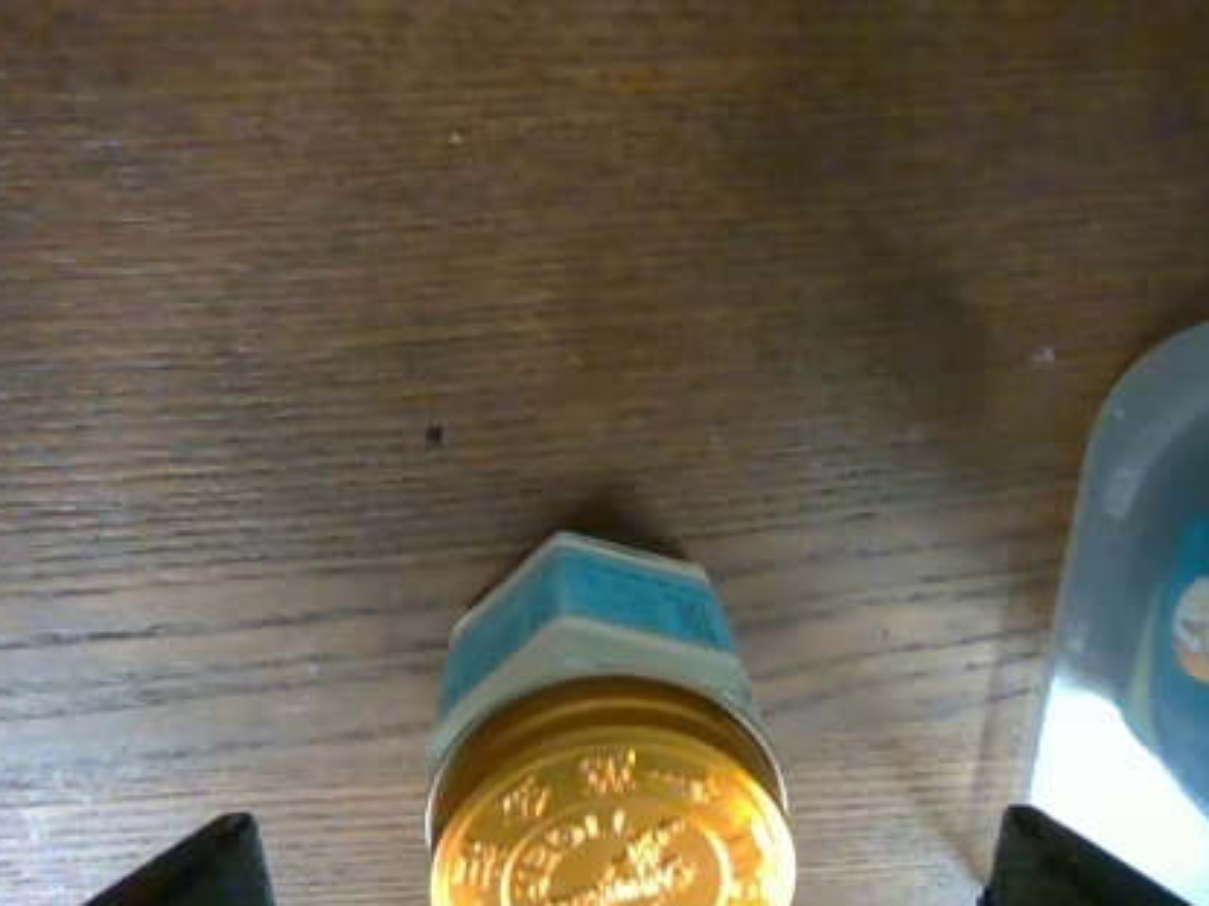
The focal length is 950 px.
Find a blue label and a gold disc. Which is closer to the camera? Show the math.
Blue label: at (587, 584), depth ~ 12.1 cm
Gold disc: at (613, 855), depth ~ 9.7 cm
Compare the depths: 9.7 < 12.1
Answer: gold disc
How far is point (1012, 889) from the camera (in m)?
0.090
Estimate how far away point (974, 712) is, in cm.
15.6
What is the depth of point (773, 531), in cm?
14.2
